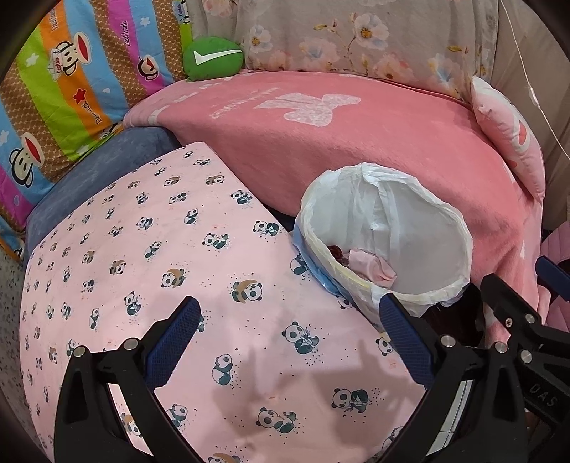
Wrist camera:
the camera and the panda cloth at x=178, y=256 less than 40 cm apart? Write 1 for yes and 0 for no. 1
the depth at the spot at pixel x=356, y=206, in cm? 38 cm
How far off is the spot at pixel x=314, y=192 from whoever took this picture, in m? 0.28 m
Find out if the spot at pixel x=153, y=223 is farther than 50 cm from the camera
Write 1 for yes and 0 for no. 0
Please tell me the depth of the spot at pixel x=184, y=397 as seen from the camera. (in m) 0.15 m
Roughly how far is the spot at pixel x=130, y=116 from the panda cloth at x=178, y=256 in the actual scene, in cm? 96 cm
